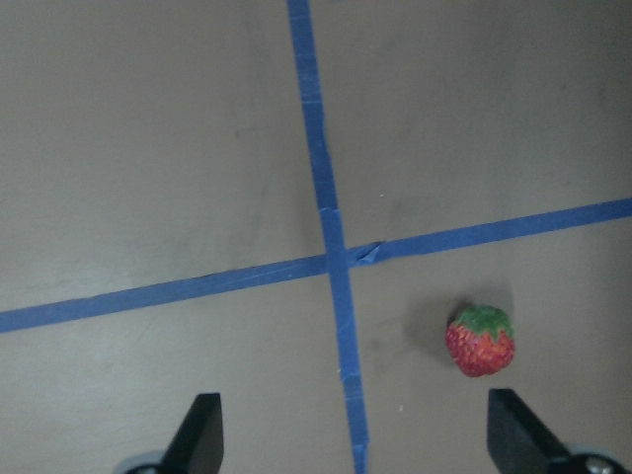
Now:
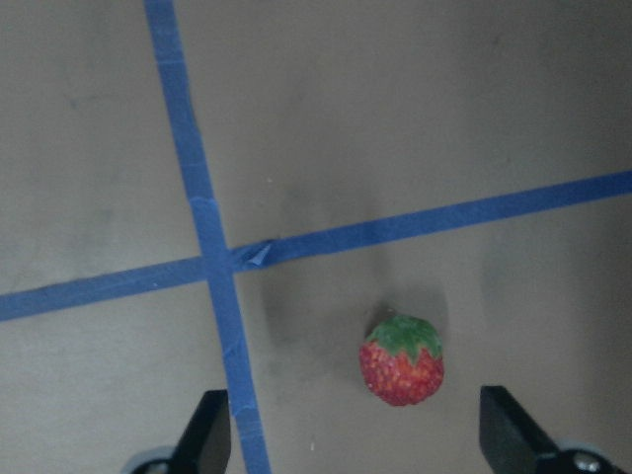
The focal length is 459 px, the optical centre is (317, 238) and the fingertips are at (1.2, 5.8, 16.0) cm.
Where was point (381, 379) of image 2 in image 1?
[468, 353]
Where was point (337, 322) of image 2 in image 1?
[426, 309]
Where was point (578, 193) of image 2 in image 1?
[621, 209]
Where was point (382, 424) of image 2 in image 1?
[458, 391]
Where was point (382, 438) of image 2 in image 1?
[458, 403]
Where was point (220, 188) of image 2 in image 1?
[343, 201]
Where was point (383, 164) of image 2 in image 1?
[469, 184]
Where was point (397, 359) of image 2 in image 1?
[482, 338]
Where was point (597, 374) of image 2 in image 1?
out of view
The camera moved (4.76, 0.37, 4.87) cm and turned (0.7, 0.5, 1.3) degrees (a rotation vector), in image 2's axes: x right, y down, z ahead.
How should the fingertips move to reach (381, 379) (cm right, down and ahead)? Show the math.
Same point in image 1: (468, 353)
Lens distortion: small
Corrected for the turn = (468, 353) rotated by (-0.7, -0.5, -1.3) degrees = (467, 355)
Disparity in x = 467 - 381 = 86 px
Pixels from centre = 467 - 317 = 150 px
Depth = (focal length * move right - pixels from centre * move ahead) / disparity = (459 * 4.76 - 150 * 4.87) / 86 = (2184.84 - 730.5) / 86 = 1454.34 / 86 = 16.9 cm
Right of the camera = (x - centre x) * depth / focal length = (381 - 317) * 16.9 / 459 = 2.4 cm
Down from the camera = (y - centre y) * depth / focal length = (379 - 238) * 16.9 / 459 = 5.2 cm
From the fingertips = (right, down, depth) - fingertips = (2.4, 5.2, 16.9) - (1.2, 5.8, 16.0) = (1.2, -0.6, 0.9) cm
Would closing now pinch that exact spot? maybe
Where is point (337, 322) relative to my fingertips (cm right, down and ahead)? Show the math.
Same point in image 1: (426, 309)
Lens distortion: small
Corrected for the turn = (426, 309) rotated by (-0.7, -0.5, -1.3) degrees = (424, 312)
Disparity in x = 424 - 337 = 87 px
Pixels from centre = 424 - 317 = 107 px
Depth = (focal length * move right - pixels from centre * move ahead) / disparity = (459 * 4.76 - 107 * 4.87) / 87 = (2184.84 - 521.09) / 87 = 1663.75 / 87 = 19.1 cm
Right of the camera = (x - centre x) * depth / focal length = (337 - 317) * 19.1 / 459 = 0.8 cm
Down from the camera = (y - centre y) * depth / focal length = (322 - 238) * 19.1 / 459 = 3.5 cm
From the fingertips = (right, down, depth) - fingertips = (0.8, 3.5, 19.1) - (1.2, 5.8, 16.0) = (-0.4, -2.3, 3.1) cm
Would closing now pinch that exact spot? no
